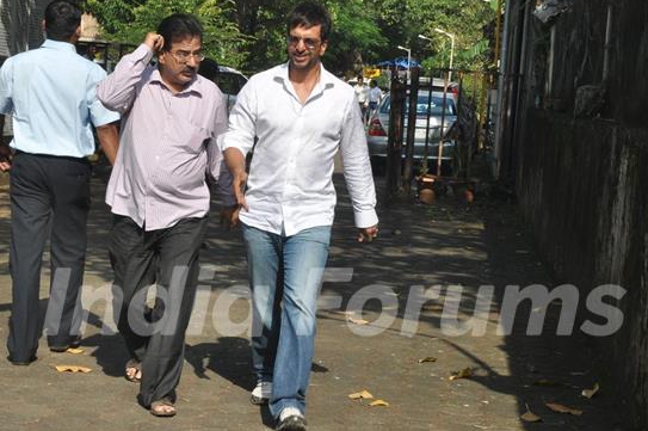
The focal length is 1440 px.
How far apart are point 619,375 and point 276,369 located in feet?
6.34

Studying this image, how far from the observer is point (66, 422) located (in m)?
6.45

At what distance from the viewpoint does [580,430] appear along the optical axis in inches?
269

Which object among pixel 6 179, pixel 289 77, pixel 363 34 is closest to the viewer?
pixel 289 77

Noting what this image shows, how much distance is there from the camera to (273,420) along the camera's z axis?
669cm

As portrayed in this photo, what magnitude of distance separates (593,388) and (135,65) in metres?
2.97

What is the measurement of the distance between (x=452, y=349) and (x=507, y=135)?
533 inches

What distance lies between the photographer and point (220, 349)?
8.45 m

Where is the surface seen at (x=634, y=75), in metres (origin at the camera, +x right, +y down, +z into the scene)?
(2.13, -0.96, 9.88)

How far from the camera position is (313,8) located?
6.66 m

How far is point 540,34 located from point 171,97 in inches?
504

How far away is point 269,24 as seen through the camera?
50.3m

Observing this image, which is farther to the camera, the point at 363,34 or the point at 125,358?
the point at 363,34

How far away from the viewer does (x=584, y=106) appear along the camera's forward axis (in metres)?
11.4

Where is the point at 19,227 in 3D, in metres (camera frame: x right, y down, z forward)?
(-1.64, 0.06, 7.79)

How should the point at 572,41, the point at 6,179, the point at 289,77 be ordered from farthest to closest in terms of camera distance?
the point at 6,179
the point at 572,41
the point at 289,77

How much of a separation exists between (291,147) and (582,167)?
4416mm

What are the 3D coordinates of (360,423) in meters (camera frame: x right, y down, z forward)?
(0.17, 0.97, 6.74)

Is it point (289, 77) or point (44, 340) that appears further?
point (44, 340)

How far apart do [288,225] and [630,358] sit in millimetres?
1861

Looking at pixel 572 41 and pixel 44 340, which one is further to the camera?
pixel 572 41

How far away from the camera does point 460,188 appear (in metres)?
20.6

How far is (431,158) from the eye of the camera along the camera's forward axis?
904 inches
